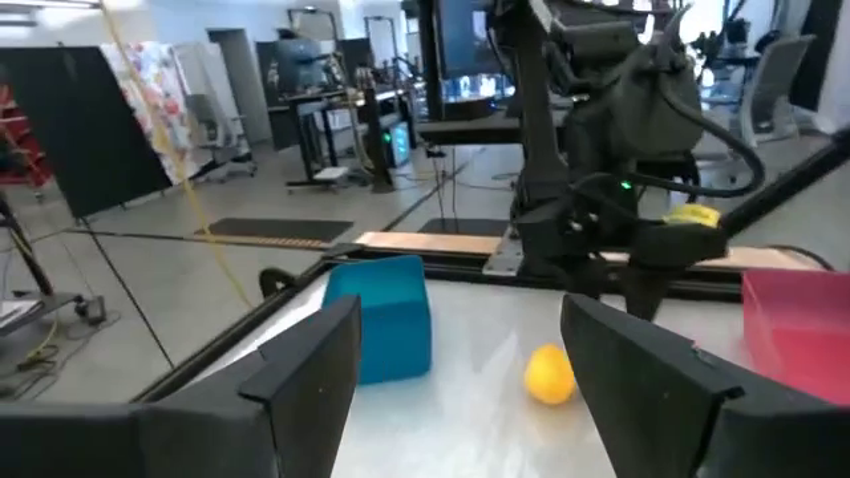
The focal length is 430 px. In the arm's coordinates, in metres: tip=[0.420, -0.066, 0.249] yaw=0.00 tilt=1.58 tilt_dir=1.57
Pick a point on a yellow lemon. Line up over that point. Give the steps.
Yellow lemon: at (550, 379)
Where the gripper would land: below the image
Error right in the image ≈ 0.080 m
Error up in the image ≈ 0.232 m
Image right, in the arm's axes = (cos(yaw), sin(yaw)) = (cos(0.00), sin(0.00)) = (1.000, 0.000)
Image up, in the arm's axes = (-sin(yaw), cos(yaw)) = (0.000, 1.000)
Move = error right × image right + error up × image up = 0.080 × (1.000, 0.000) + 0.232 × (0.000, 1.000) = (0.080, 0.232) m
New position = tip + move = (0.420, -0.066) + (0.080, 0.232) = (0.500, 0.166) m
Distance to move = √(0.080² + 0.232²) = 0.245 m
Lined up before moving (within 0.02 m)? 0.245 ≥ 0.02, so no
